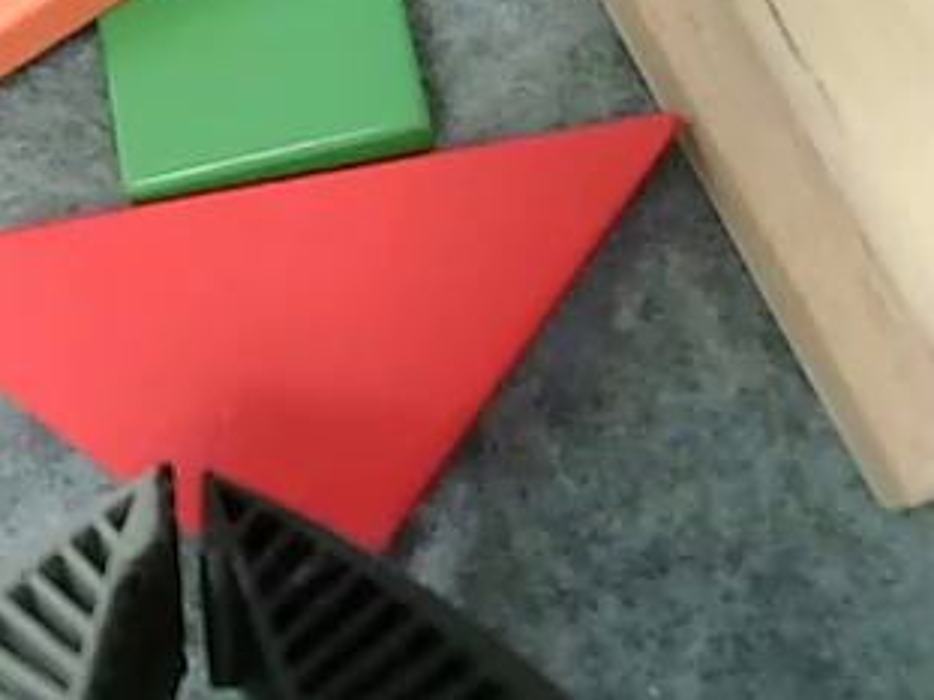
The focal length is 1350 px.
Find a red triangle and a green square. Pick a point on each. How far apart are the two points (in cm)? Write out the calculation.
Red triangle: pixel (304, 337), depth: about 14.9 cm
Green square: pixel (256, 67), depth: about 16.0 cm
Gap across the image: about 3.2 cm
Depth gap = 16.0 - 14.9 = 1.1 cm
Distance = sqrt(gap across the image^2 + depth gap^2) = sqrt(3.2^2 + 1.1^2) = 3.4 cm
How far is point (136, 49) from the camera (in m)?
0.16
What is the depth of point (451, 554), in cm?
15.2
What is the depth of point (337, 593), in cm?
10.9
